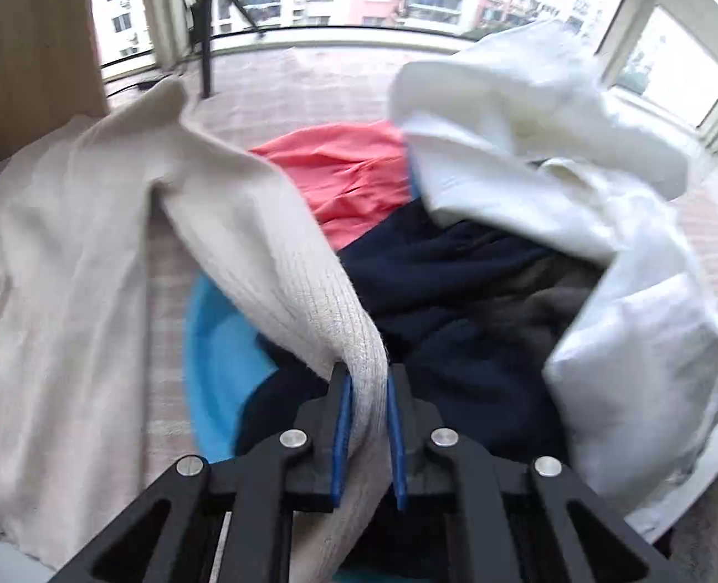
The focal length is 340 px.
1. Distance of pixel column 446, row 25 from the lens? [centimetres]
48 centimetres
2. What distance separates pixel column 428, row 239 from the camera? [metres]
0.20 metres
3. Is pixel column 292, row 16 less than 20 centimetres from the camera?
No
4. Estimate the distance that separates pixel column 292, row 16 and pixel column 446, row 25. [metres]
0.29 metres
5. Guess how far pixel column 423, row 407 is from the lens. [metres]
0.09 metres
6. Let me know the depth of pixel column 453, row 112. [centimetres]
22 centimetres
